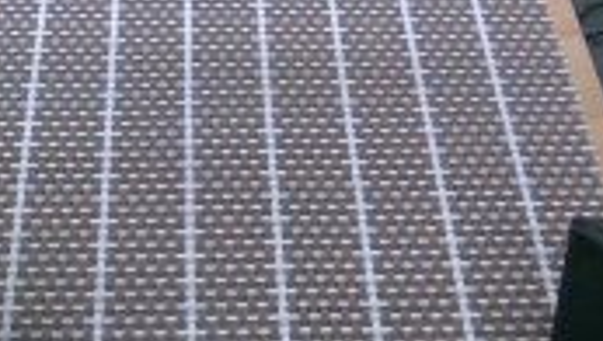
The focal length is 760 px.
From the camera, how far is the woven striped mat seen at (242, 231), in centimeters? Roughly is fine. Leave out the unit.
11
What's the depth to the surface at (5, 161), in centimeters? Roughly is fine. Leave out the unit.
11
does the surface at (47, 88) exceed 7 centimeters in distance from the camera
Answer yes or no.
Yes
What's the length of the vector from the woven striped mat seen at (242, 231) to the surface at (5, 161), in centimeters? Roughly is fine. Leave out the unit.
4
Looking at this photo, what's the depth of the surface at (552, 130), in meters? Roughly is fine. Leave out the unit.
0.13
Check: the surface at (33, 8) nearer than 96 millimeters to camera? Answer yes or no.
No
